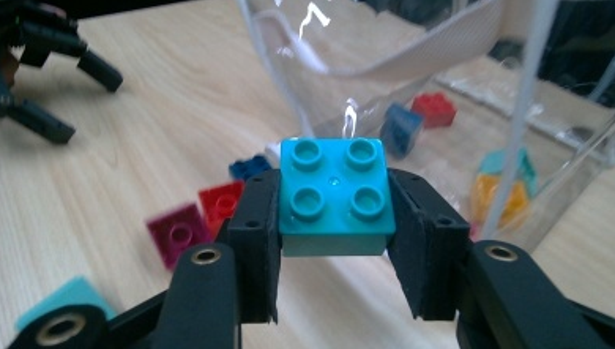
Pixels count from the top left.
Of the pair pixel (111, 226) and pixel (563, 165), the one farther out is pixel (563, 165).
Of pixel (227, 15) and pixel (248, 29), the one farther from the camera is pixel (227, 15).
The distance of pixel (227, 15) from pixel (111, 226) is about 39.9 cm.
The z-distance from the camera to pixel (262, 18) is 22.6 cm.
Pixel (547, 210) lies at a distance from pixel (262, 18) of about 26.2 cm.
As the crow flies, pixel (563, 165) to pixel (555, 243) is 10.5 cm.
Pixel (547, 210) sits 27.3 cm from the camera.
